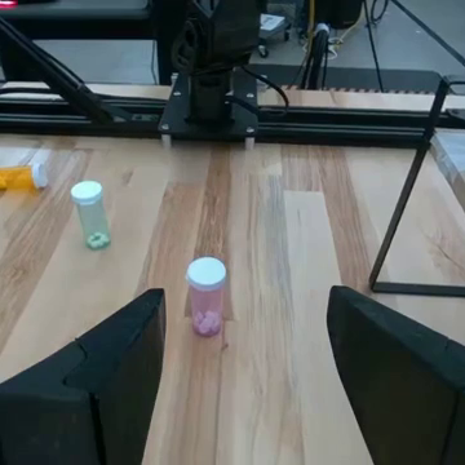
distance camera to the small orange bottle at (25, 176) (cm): 45.8
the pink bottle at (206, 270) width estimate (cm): 2.3
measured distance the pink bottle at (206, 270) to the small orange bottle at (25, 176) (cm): 27.8
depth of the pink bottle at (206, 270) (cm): 28.7
